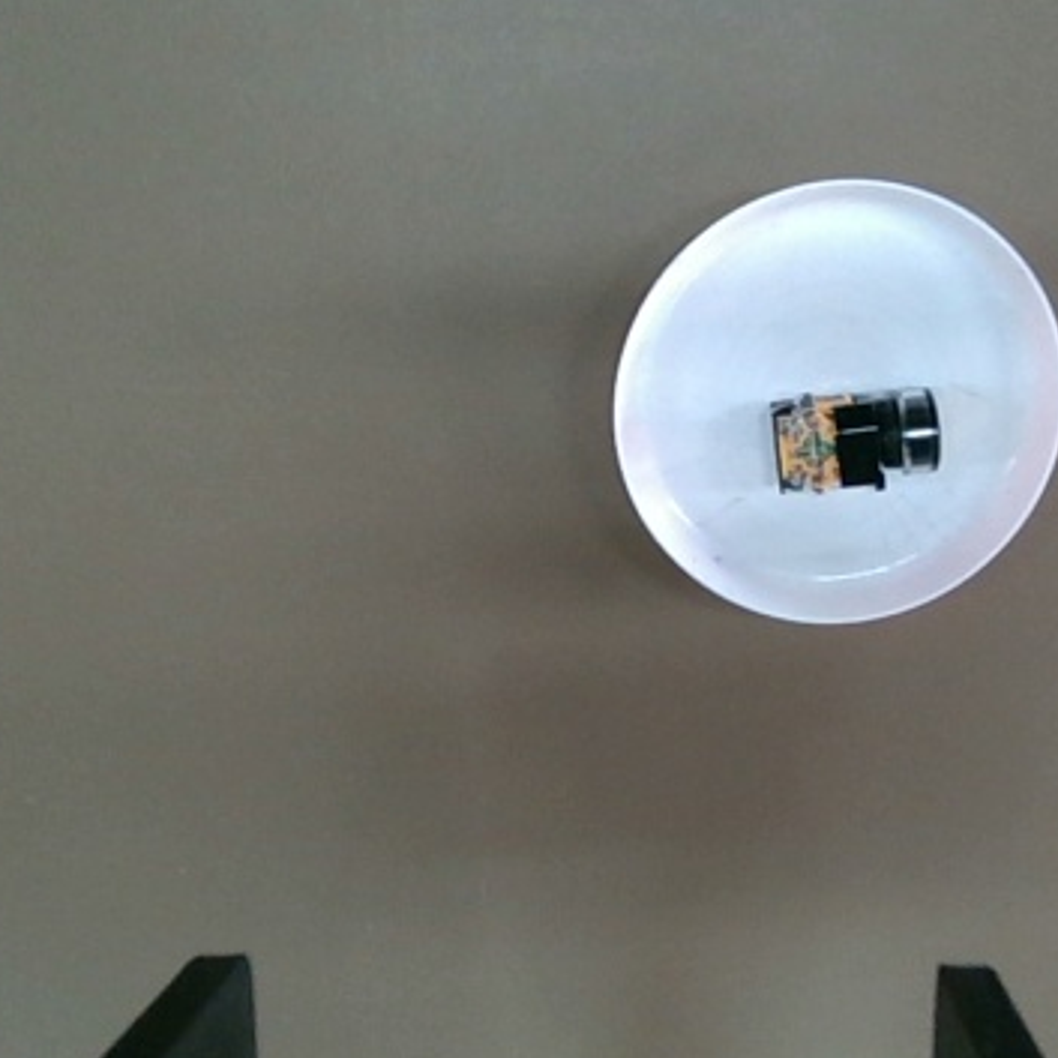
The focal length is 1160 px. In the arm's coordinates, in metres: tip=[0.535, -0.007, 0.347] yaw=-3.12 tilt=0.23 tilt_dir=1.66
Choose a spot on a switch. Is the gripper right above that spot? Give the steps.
Switch: at (849, 439)
Where the gripper would land: (631, 436)
Offset right in the image ~ 0.087 m
Offset up in the image ~ 0.001 m
Image right, in the arm's axes = (cos(yaw), sin(yaw)) = (cos(-3.12), sin(-3.12)) = (-1.000, -0.022)
Image up, in the arm's axes = (-sin(yaw), cos(yaw)) = (0.022, -1.000)
Move = offset right * image right + offset up * image up = 0.087 * (-1.000, -0.022) + 0.001 * (0.022, -1.000) = (-0.087, -0.003) m
New position = tip + move = (0.535, -0.007) + (-0.087, -0.003) = (0.448, -0.010) m
Length of the move = sqrt((-0.087)**2 + (-0.003)**2) = 0.087 m
Lined up (within 0.02 m)? 0.087 >= 0.02, so no
